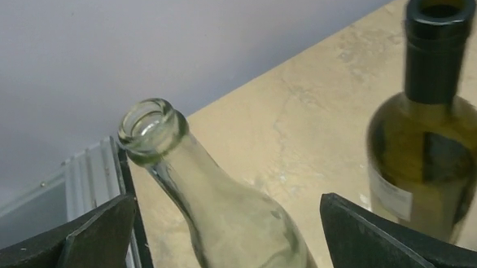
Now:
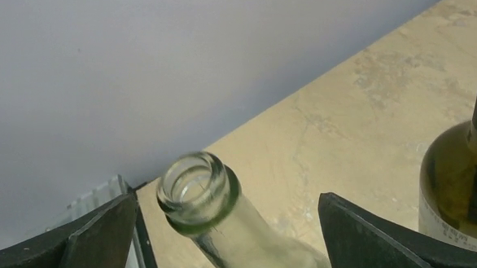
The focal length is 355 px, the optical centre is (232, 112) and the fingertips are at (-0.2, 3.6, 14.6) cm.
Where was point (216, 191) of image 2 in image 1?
[165, 128]
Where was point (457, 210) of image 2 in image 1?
[392, 167]
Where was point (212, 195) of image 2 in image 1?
[160, 131]
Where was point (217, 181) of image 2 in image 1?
[164, 118]
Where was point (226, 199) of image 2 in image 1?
[175, 137]
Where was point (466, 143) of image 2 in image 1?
[399, 107]
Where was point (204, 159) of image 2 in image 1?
[159, 104]
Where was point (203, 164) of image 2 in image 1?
[159, 109]
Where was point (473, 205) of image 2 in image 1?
[406, 163]
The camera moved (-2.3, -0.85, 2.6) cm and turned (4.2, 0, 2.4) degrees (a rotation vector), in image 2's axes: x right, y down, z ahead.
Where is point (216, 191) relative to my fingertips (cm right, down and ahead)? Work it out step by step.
Same point in image 1: (165, 128)
Lens distortion: small
Without the rotation = (165, 128) rotated by (-4.2, 0, -2.4) degrees = (166, 157)
Shift in x = 166 - 216 = -50 px
Pixels from centre = 166 - 232 = -66 px
Depth = (focal length * move right - pixels from centre * move ahead) / shift = (355 * (-2.3) - (-66) * 2.6) / (-50) = (-816.5 - (-171.6)) / (-50) = -644.9 / (-50) = 12.9 cm
Right of the camera = (x - centre x) * depth / focal length = (216 - 232) * 12.9 / 355 = -0.6 cm
Down from the camera = (y - centre y) * depth / focal length = (191 - 112) * 12.9 / 355 = 2.9 cm
Offset = (right, down, depth) - fingertips = (-0.6, 2.9, 12.9) - (-0.2, 3.6, 14.6) = (-0.4, -0.7, -1.7) cm
Between the fingers? maybe
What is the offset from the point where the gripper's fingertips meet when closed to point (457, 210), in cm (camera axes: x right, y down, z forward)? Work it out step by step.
Same point in image 1: (392, 167)
Lens distortion: small
Without the rotation = (392, 167) rotated by (-4.2, 0, -2.4) degrees = (397, 187)
Shift in x = 397 - 457 = -60 px
Pixels from centre = 397 - 232 = 165 px
Depth = (focal length * move right - pixels from centre * move ahead) / shift = (355 * (-2.3) - 165 * 2.6) / (-60) = (-816.5 - 429) / (-60) = -1245.5 / (-60) = 20.8 cm
Right of the camera: about 13.4 cm
Down from the camera: about 5.8 cm
Offset = (right, down, depth) - fingertips = (13.4, 5.8, 20.8) - (-0.2, 3.6, 14.6) = (13.6, 2.2, 6.2) cm
Between the fingers? no
